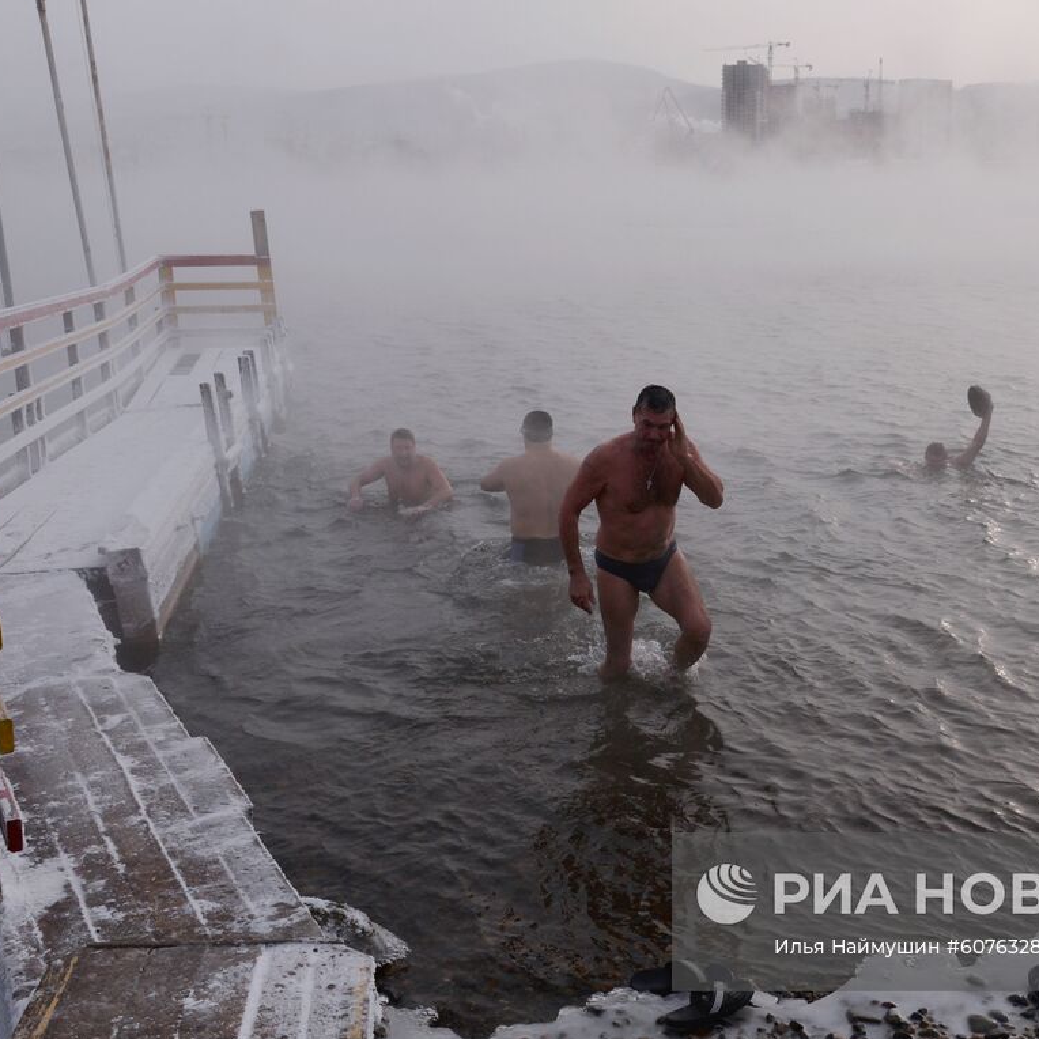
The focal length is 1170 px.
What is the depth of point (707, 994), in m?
3.783
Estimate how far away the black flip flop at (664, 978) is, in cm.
412.9
